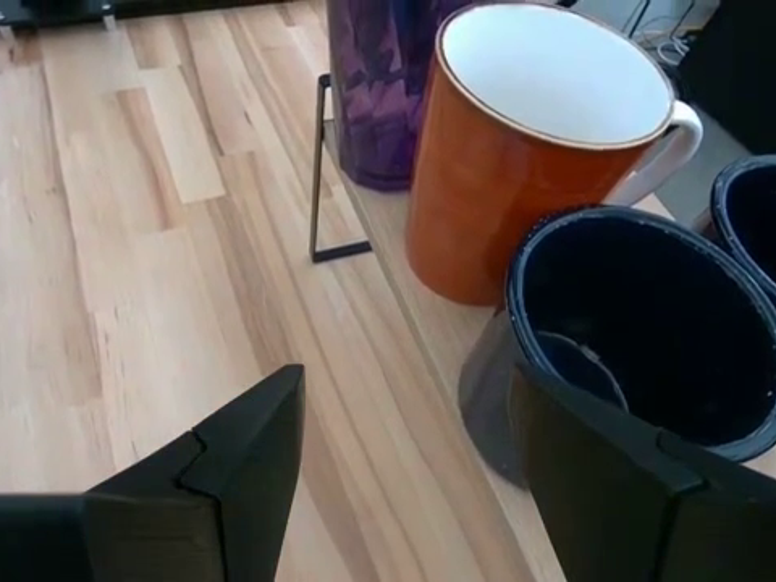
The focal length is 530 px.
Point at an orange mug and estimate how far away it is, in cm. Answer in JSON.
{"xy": [555, 105], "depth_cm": 18.9}
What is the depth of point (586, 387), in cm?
26.0
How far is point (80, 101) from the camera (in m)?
0.54
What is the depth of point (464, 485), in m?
0.37
